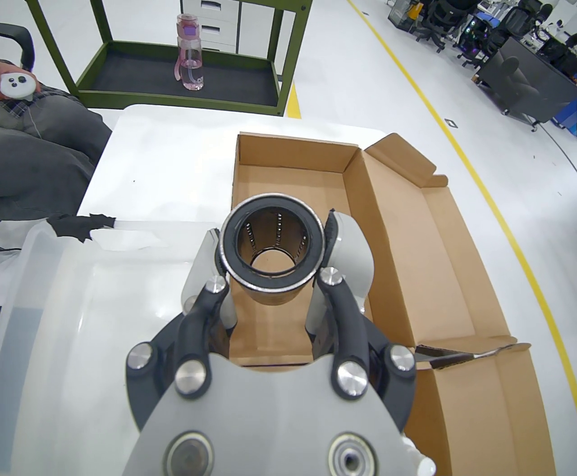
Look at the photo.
Who is nearer to the camera, the point at 57,171 or the point at 493,139?
The point at 57,171
Compute the norm of the vector from the point at 493,139 to the point at 302,35. (Unit: cm)
254.7 centimeters
Please determine whether the point at 246,51 is closer to the camera than the point at 422,177.
No
Camera-wise, the point at 302,35 or the point at 270,186, which is closer?
The point at 270,186
The point at 433,128 is how far from the camera, in cm?
177.7 centimeters
